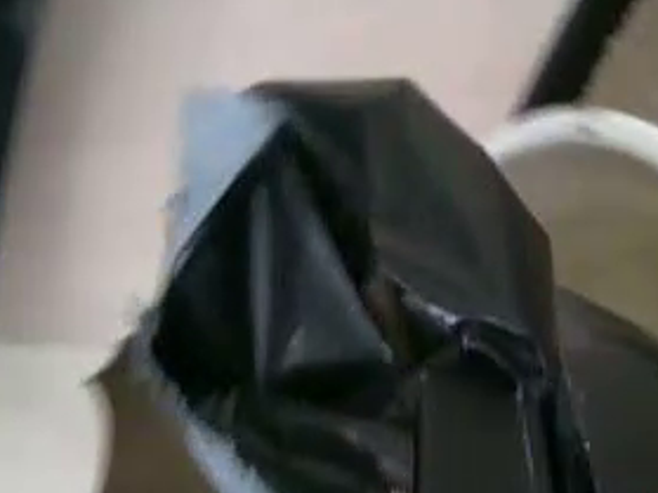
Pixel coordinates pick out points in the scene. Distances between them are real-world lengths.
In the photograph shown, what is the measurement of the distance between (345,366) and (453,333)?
2.1 cm

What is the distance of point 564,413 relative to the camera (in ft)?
0.351

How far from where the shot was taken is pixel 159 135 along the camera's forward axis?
0.523 metres

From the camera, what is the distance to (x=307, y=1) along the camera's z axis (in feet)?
1.666

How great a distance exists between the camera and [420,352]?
0.408 feet

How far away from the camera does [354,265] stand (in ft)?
0.439

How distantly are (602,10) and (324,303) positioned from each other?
1.682 feet

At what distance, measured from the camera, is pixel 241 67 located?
51.9 cm

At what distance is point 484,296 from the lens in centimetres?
12.2

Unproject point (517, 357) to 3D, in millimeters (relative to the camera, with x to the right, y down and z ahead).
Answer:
(30, 13, 116)

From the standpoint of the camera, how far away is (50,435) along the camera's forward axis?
0.629 metres

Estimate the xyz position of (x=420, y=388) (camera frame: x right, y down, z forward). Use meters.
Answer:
(0.015, 0.017, 0.117)

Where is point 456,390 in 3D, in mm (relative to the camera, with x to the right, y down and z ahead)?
(19, 16, 114)

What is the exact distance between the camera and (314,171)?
5.57 inches
